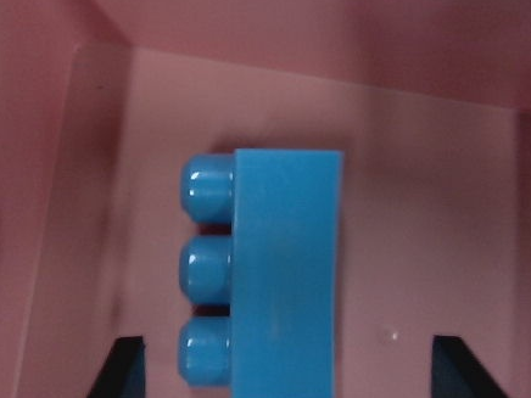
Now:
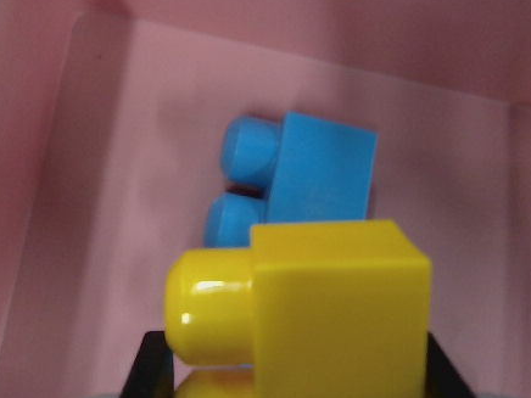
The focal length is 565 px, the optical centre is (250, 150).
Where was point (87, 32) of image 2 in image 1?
[86, 60]
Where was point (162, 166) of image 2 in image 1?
[166, 190]
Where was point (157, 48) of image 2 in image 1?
[156, 72]
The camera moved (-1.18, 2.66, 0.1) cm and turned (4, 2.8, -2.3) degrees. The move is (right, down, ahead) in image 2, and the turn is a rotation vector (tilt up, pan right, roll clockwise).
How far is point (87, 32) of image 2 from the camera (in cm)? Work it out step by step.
Same point in image 1: (86, 60)
Lens distortion: small
Without the rotation = (86, 60) rotated by (-4, -2.8, 2.3) degrees = (60, 92)
Disparity in y = 92 - 32 = 60 px
Pixels from centre = 92 - 150 = -58 px
Depth = (focal length * move down - pixels from centre * move ahead) / disparity = (565 * 2.66 - (-58) * 0.1) / 60 = (1502.9 - (-5.8)) / 60 = 1508.7 / 60 = 25.1 cm
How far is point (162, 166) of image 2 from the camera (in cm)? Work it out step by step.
Same point in image 1: (166, 190)
Lens distortion: small
Without the rotation = (166, 190) rotated by (-4, -2.8, 2.3) degrees = (134, 226)
Disparity in y = 226 - 166 = 60 px
Pixels from centre = 226 - 150 = 76 px
Depth = (focal length * move down - pixels from centre * move ahead) / disparity = (565 * 2.66 - 76 * 0.1) / 60 = (1502.9 - 7.6) / 60 = 1495.3 / 60 = 24.9 cm
